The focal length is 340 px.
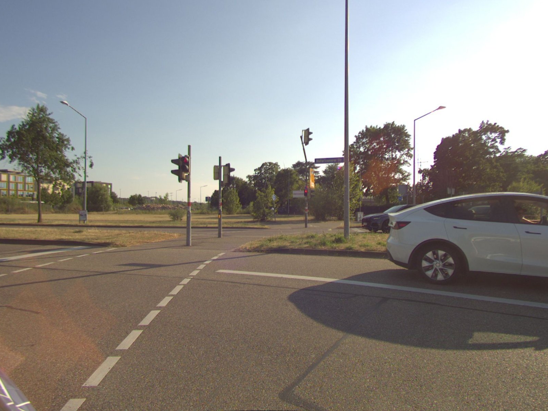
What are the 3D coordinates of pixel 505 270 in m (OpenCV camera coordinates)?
(3.81, 1.05, 5.71)

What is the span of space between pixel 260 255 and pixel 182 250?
2787 millimetres

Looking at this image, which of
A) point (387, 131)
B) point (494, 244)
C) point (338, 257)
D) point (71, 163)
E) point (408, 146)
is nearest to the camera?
point (494, 244)

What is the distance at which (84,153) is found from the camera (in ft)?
109

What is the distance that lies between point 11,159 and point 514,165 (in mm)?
85501

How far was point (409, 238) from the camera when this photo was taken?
20.5 feet

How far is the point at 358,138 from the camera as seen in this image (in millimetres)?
74580

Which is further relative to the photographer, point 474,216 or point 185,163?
point 185,163

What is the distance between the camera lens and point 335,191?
38.6 m

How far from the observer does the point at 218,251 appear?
420 inches

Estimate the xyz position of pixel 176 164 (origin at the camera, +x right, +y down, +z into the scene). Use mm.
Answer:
(-3433, -1396, 11985)

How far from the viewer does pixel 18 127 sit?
31.2 meters

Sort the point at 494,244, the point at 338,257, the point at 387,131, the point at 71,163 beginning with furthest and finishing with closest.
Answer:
the point at 387,131 → the point at 71,163 → the point at 338,257 → the point at 494,244

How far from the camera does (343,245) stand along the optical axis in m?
10.5

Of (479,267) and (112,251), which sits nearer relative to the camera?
(479,267)

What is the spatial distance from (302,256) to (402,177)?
72.1 metres

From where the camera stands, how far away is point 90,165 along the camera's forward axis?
32829mm

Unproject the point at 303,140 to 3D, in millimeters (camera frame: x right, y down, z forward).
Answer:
(1795, -3807, 20778)

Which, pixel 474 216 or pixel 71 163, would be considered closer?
pixel 474 216

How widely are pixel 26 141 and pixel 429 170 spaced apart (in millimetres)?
61080

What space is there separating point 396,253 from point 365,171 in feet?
228

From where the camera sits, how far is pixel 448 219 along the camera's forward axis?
20.2 ft

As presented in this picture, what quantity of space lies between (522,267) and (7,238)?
53.0 feet
